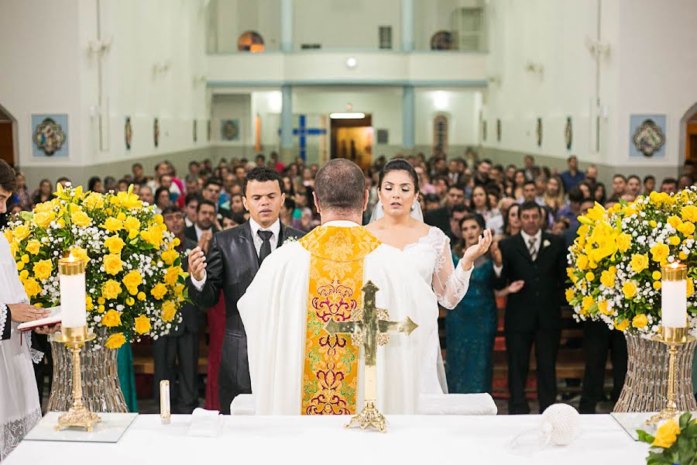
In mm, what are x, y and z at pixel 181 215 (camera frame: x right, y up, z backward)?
(-1541, 154, -9312)

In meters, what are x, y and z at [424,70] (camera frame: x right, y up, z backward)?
(2.36, 5.01, -31.16)

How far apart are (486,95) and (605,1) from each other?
1471 centimetres

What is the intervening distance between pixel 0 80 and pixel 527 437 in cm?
1495

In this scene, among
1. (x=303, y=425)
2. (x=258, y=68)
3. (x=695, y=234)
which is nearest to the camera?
(x=303, y=425)

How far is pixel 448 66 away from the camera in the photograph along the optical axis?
31234 mm

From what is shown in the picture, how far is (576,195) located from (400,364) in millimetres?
8508

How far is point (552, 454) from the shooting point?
346cm

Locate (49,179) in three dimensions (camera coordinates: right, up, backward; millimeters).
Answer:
(-4991, 887, -16859)

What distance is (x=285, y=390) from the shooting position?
4.29 meters

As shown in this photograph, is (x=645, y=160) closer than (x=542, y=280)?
No

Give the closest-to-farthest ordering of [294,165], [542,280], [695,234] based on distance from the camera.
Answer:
[695,234] → [542,280] → [294,165]

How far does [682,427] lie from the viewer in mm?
2846

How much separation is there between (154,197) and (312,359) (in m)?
9.67

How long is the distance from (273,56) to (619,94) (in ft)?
51.5

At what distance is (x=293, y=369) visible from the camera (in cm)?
429

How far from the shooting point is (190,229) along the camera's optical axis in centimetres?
1050

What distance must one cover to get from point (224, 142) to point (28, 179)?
17.6 m

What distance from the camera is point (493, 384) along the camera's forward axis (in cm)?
902

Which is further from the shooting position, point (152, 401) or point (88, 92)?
point (88, 92)

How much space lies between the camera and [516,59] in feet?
89.9

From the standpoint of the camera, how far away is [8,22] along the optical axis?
16.6 metres

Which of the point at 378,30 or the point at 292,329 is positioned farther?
the point at 378,30
